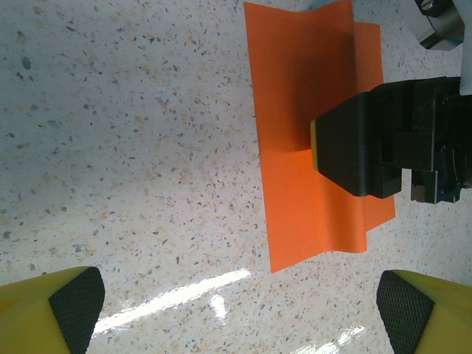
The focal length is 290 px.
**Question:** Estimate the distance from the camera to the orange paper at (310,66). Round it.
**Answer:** about 22 cm

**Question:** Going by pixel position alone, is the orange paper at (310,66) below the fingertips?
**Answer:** no

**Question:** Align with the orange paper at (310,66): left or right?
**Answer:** right

